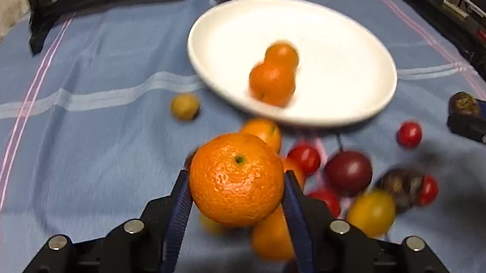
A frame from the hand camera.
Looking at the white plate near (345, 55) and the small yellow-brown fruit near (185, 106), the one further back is the white plate.
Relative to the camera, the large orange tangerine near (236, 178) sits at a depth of 10.3 centimeters.
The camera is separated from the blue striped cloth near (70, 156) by 21.1 centimeters.
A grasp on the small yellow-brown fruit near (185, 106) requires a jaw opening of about 3.0 centimeters.
